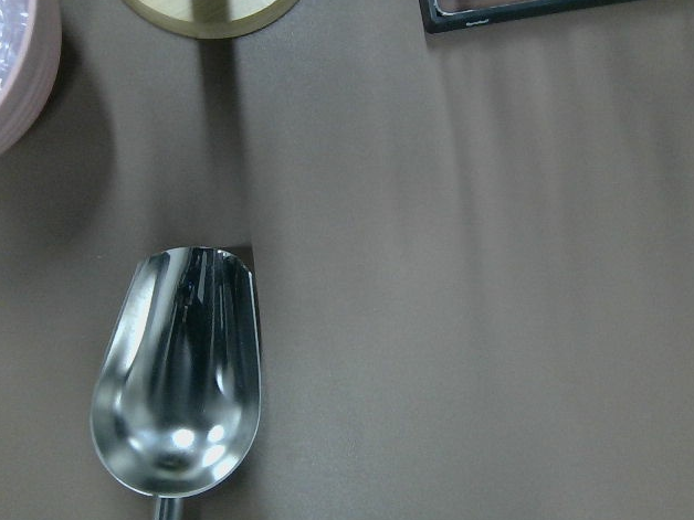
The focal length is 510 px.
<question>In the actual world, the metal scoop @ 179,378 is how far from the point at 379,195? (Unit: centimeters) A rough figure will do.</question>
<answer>~17 cm</answer>
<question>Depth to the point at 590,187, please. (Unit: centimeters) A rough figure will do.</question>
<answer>~36 cm</answer>
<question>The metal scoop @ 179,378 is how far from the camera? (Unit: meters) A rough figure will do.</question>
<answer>~0.30 m</answer>
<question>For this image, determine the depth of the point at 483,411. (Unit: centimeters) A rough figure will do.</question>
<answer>~35 cm</answer>
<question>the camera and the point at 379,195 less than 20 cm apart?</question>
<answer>no</answer>
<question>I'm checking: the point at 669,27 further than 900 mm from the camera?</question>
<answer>no</answer>
